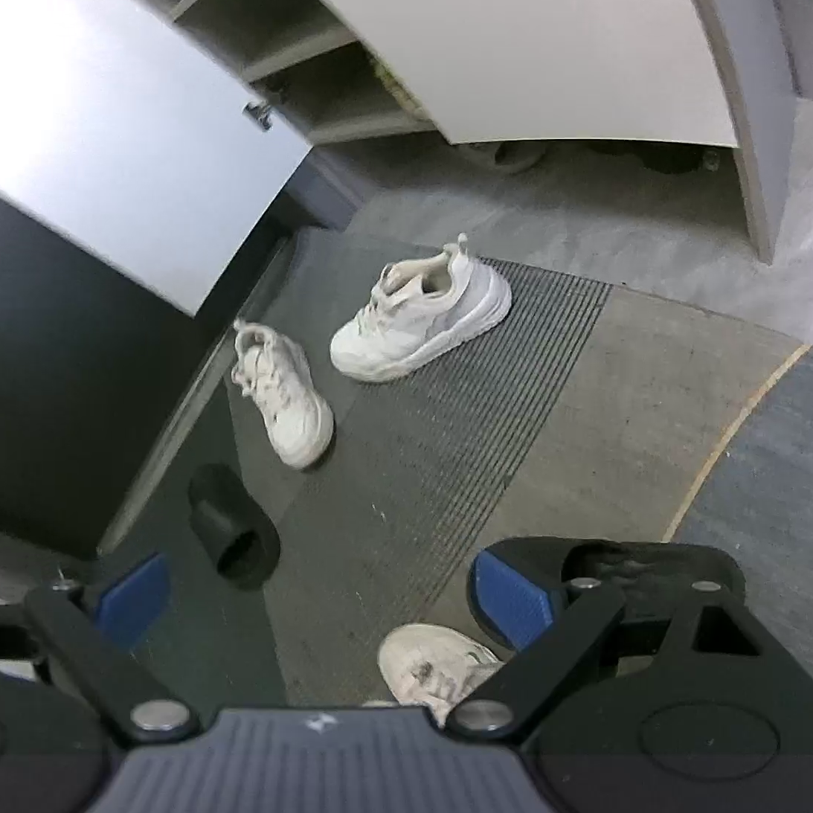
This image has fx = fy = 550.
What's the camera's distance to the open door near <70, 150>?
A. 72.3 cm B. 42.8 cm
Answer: A
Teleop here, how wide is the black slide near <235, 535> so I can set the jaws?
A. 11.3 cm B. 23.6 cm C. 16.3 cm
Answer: A
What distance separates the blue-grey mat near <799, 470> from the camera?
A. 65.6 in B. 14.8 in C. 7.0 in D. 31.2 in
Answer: B
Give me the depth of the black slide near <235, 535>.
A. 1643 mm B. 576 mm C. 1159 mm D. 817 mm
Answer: D
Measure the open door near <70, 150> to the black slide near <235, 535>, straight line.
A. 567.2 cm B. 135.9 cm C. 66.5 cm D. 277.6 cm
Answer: C
